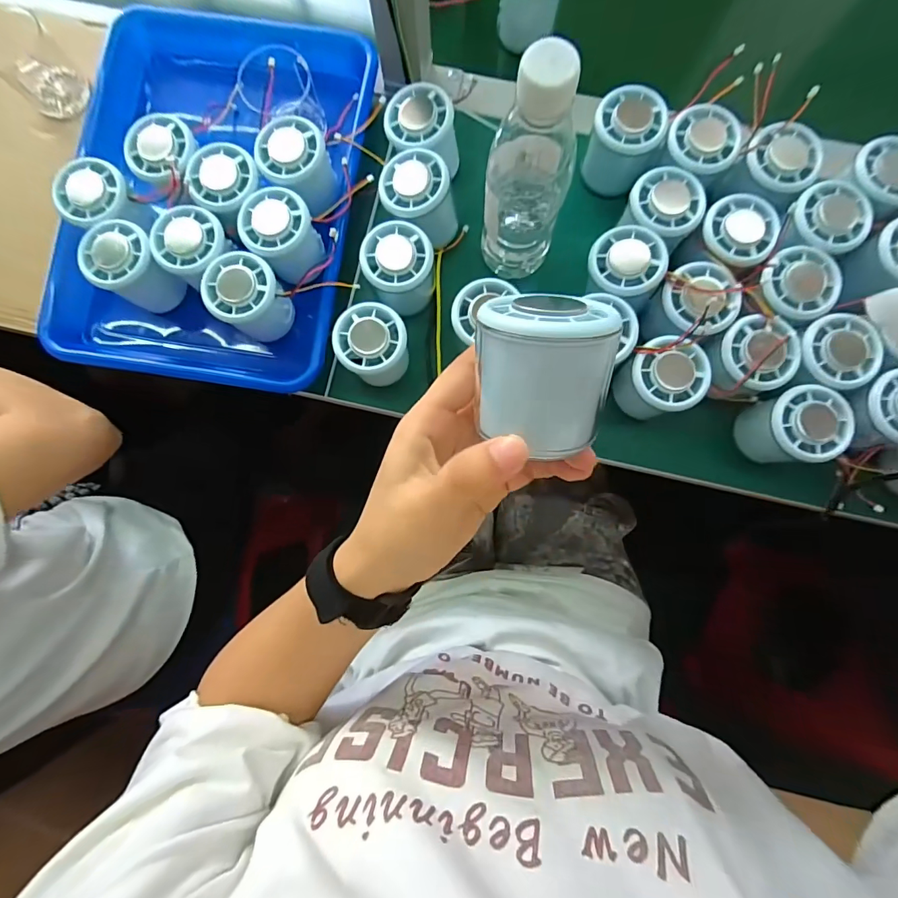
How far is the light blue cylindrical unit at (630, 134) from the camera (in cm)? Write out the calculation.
Edges: (640, 84), (610, 197)
True size ≈ 10.0 cm
Apparent size = √((640 − 610)² + (197 − 84)²) = 117 px
Focal length ≈ 440 px
Distance = focal length × true size ÷ apparent size = 440 × 10.0 ÷ 117 = 37.6 cm
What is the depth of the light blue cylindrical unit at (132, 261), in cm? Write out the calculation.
Edges: (80, 239), (187, 289)
True size ≈ 9.9 cm
Apparent size = √((187 − 80)² + (289 − 239)²) = 118 px
Distance = focal length × true size ÷ apparent size = 440 × 9.9 ÷ 118 = 36.9 cm
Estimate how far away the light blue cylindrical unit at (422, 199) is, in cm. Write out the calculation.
Edges: (434, 153), (434, 248)
True size ≈ 8.1 cm
Apparent size = 248 − 153 = 95 px
Distance = focal length × true size ÷ apparent size = 440 × 8.1 ÷ 95 = 37.5 cm
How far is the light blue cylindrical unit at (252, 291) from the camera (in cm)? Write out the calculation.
Edges: (205, 271), (294, 321)
True size ≈ 8.6 cm
Apparent size = √((294 − 205)² + (321 − 271)²) = 102 px
Distance = focal length × true size ÷ apparent size = 440 × 8.6 ÷ 102 = 37.1 cm
